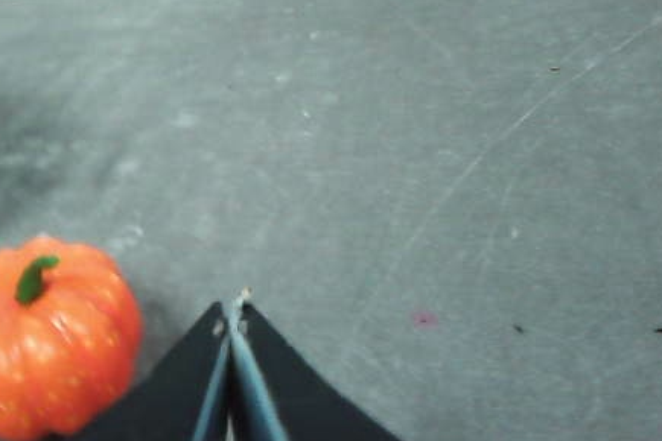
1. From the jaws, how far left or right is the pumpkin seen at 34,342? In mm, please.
left 70
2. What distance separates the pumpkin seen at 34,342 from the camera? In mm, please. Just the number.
245
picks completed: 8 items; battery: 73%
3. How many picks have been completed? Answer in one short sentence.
8 items have been picked.
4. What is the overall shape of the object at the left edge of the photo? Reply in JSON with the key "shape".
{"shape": "round"}
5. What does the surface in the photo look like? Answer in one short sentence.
It is a grey surface with scratches and small marks.
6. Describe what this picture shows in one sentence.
A small orange pumpkin with a green stem sits at the left on a scratched grey surface, beside the dark tips of a gripper at the bottom.
